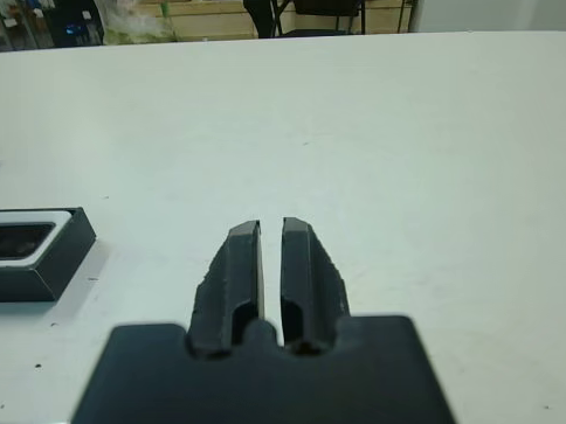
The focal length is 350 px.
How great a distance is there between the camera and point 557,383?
122mm

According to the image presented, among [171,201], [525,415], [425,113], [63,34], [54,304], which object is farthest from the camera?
[63,34]

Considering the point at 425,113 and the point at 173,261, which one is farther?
the point at 425,113

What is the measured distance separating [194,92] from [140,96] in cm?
6.2

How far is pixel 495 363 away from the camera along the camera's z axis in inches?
5.09

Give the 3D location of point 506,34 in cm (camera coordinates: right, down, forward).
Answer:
(35.5, -28.1, 58.4)

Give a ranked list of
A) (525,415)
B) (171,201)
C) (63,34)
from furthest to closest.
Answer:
(63,34), (171,201), (525,415)

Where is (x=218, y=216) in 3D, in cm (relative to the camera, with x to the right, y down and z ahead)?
(-4.0, 0.3, 21.2)

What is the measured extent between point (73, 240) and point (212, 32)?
274.7cm

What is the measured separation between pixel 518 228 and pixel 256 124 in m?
0.22

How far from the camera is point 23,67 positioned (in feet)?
1.78

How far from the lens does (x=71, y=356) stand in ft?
0.44

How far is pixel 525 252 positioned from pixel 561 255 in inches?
0.69

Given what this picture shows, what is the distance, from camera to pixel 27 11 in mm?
3393

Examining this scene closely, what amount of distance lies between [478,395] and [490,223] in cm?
10.9

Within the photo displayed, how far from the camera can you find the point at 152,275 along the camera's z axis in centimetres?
17.2

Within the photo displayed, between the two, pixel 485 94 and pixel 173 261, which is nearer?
pixel 173 261

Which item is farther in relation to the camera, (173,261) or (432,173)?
(432,173)

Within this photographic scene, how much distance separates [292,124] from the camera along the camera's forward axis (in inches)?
12.74

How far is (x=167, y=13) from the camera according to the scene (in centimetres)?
252.5

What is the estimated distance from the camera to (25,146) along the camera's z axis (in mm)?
305

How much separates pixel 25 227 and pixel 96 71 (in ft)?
1.33

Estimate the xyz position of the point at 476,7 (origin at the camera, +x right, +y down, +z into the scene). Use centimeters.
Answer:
(102.8, -108.5, 196.6)
